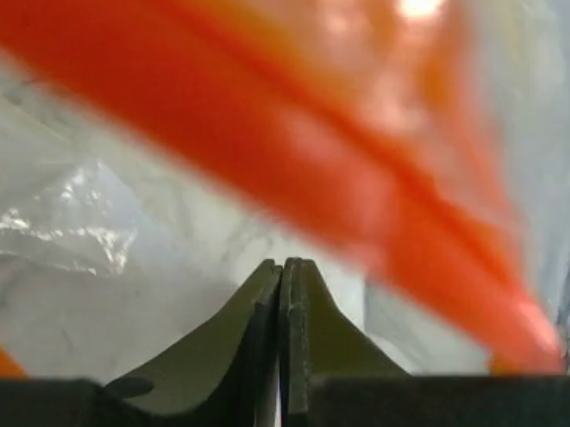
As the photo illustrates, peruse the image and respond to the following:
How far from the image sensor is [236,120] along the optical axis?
200 millimetres

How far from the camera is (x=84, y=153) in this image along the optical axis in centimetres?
16.3

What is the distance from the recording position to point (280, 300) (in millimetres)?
126

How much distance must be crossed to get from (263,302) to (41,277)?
0.067 metres

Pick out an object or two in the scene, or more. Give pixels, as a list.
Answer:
- orange strip (277, 148)

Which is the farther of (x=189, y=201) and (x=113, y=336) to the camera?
(x=189, y=201)

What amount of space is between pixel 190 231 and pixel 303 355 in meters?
0.107

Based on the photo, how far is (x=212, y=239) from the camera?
195 millimetres

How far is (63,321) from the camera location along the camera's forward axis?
0.508 ft

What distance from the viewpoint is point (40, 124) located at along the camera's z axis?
6.16 inches

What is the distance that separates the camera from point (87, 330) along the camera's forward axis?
160 millimetres

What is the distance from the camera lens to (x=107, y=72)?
6.80 inches

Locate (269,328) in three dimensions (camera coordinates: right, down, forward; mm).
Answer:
(-3, 21, 116)

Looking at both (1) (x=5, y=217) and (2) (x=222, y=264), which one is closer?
(1) (x=5, y=217)

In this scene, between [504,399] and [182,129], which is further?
[182,129]

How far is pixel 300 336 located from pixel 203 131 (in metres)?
0.111

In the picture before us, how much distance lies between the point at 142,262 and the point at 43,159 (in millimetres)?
38

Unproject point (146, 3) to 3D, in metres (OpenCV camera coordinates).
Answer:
(-0.040, -0.061, 0.179)
